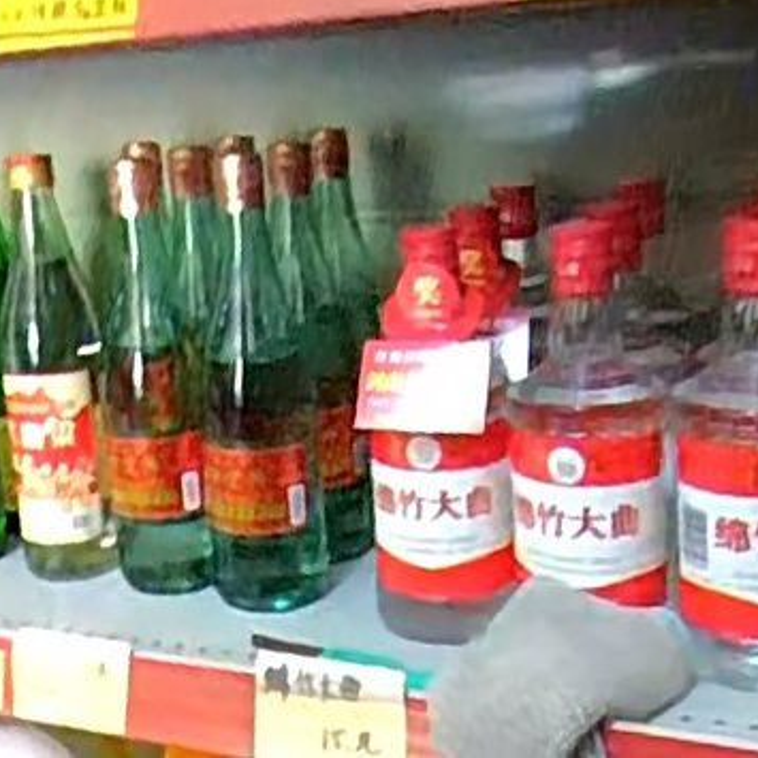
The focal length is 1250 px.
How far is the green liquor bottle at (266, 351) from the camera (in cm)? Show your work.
Endpoints: (232, 146), (272, 612)
Physical span: about 27.0 cm
Span in pixels = sqrt((272 - 232)^2 + (612 - 146)^2) = 468 px
Distance = focal length * physical span / span in pixels = 1250 * 27.0 / 468 = 72.1 cm
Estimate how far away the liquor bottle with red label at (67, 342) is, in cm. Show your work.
Endpoints: (37, 154), (67, 579)
Physical span: about 26.7 cm
Span in pixels = sqrt((67 - 37)^2 + (579 - 154)^2) = 426 px
Distance = focal length * physical span / span in pixels = 1250 * 26.7 / 426 = 78.3 cm
